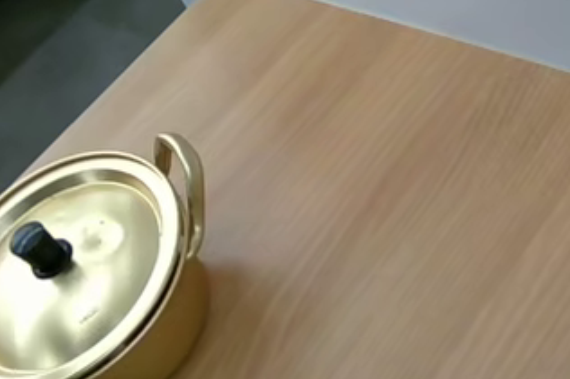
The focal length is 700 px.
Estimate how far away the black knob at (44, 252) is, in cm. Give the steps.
Actual span ~ 3.3 cm
Edge pixels: (19, 227), (61, 269)
Apparent span = sqrt((61 - 19)**2 + (269 - 227)**2) = 59 px
Depth = focal length * actual span / apparent span = 700 * 3.3 / 59 = 39.2 cm
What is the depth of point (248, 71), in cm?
57.9
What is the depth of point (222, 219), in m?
0.501
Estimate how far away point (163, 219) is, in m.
0.411
